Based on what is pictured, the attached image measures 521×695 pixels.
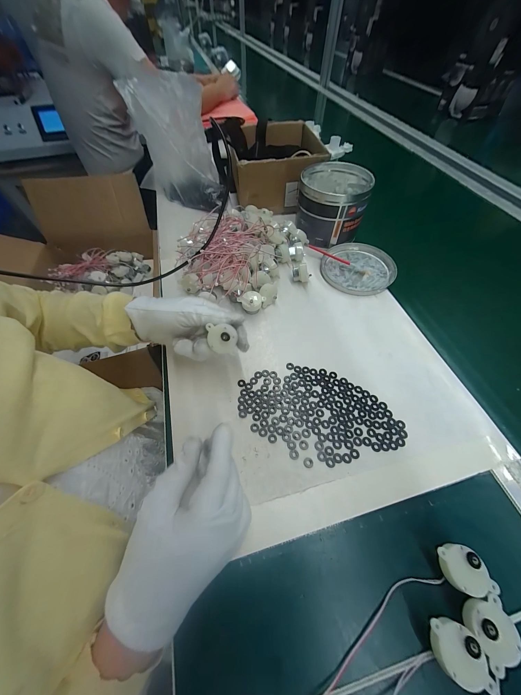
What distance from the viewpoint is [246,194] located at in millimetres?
493

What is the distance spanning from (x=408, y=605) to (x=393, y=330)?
298 mm

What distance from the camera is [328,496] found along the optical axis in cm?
24.0

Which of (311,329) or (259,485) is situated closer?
(259,485)

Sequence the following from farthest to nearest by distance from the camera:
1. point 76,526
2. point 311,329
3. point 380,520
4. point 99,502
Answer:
point 311,329 > point 380,520 > point 99,502 > point 76,526

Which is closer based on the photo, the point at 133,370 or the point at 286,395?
the point at 286,395

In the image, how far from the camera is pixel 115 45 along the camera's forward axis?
2.104ft

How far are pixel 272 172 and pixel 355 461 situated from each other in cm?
52.7

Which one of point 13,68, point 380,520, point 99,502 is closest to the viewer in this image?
point 99,502

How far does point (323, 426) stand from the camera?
10.94 inches

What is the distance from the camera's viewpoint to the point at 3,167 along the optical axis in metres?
1.067

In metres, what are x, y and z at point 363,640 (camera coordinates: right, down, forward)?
(0.085, 0.241, 0.186)

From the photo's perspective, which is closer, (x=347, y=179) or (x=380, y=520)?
(x=380, y=520)

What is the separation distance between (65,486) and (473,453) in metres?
0.405

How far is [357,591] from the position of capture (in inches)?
7.93

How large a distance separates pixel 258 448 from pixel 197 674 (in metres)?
0.170

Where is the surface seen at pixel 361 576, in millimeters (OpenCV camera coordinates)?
(93, 210, 207)

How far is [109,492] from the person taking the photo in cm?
20.8

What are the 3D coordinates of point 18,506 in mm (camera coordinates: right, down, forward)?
(-161, 106, 149)

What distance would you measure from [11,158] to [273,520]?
70.21 inches

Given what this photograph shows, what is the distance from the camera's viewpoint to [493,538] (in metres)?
0.223

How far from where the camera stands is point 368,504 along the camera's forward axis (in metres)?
0.235

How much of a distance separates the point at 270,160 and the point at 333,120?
0.888 metres
